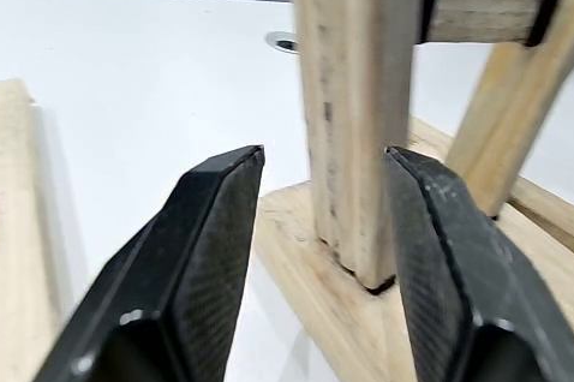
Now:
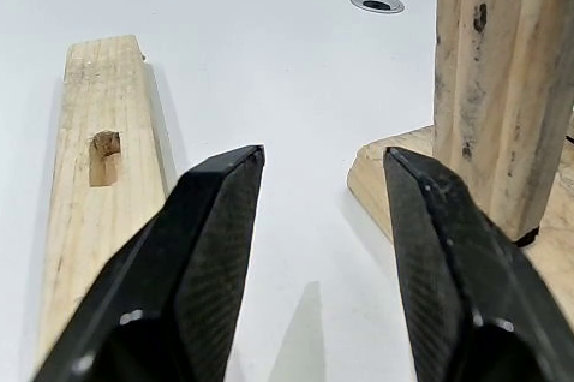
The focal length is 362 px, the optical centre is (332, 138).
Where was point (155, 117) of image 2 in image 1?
[41, 169]
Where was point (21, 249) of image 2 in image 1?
out of view
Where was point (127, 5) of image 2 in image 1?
[19, 38]
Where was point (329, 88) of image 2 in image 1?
[235, 134]
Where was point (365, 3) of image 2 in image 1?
[279, 42]
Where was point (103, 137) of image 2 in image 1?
out of view
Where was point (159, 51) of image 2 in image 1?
[51, 92]
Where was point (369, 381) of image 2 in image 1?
out of view
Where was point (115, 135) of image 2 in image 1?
out of view
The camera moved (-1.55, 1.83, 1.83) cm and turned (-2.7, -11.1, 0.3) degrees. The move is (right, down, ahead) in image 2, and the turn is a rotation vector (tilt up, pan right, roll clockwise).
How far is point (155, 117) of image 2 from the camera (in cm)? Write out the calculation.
In image 1: (41, 169)
Lens distortion: small
With the camera's turn undone = (41, 169) rotated by (2.7, 11.1, -0.3) degrees = (143, 150)
Parallax in y = 150 - 117 = 33 px
Pixels from centre = 150 - 138 = 12 px
Depth = (focal length * move down - pixels from centre * move ahead) / parallax = (362 * 1.83 - 12 * 1.83) / 33 = (662.46 - 21.96) / 33 = 640.5 / 33 = 19.4 cm
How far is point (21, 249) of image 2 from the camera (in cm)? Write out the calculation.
In image 1: out of view, so can't triangulate
Depth: about 13.0 cm
